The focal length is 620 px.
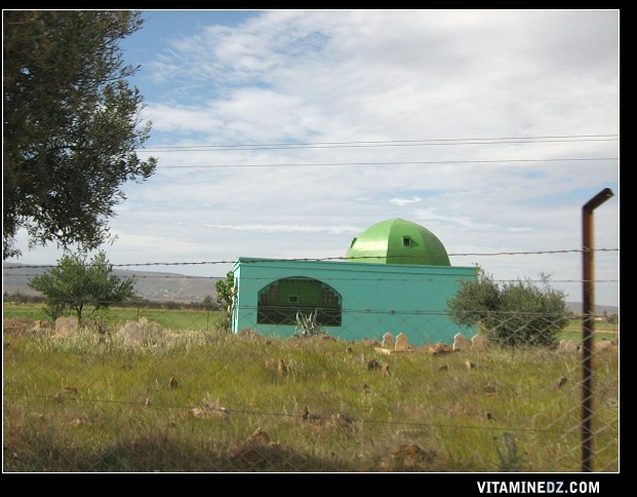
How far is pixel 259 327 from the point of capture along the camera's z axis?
87.3 ft

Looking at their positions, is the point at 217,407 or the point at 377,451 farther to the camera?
the point at 217,407

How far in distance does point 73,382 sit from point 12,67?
5373mm

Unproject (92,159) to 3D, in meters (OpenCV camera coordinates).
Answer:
(-2.99, -1.17, 8.12)

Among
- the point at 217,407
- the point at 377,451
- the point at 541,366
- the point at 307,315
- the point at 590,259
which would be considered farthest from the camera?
the point at 307,315

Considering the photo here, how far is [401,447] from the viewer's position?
641cm

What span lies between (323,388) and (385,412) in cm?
165

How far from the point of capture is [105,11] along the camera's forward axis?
305 inches

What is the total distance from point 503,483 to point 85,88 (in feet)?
21.6

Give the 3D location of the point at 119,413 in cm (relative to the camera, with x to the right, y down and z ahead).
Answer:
(-258, 213, 799)

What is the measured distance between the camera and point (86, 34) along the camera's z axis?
738 cm

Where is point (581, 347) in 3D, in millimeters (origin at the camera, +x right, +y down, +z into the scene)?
(2222, 837, 5261)

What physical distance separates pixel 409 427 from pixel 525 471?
1501mm

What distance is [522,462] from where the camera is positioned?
6.02 meters

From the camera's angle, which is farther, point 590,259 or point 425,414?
point 425,414

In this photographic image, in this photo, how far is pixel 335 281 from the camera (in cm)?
2836

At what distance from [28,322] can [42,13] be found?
692 inches

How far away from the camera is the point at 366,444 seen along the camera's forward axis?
268 inches

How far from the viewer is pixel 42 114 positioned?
7312 mm

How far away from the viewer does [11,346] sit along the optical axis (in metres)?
13.0

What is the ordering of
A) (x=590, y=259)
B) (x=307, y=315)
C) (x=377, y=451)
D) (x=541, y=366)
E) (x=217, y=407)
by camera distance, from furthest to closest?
(x=307, y=315) > (x=541, y=366) > (x=217, y=407) > (x=377, y=451) > (x=590, y=259)

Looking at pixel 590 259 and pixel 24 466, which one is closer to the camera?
pixel 590 259

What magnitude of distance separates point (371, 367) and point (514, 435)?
4.80 m
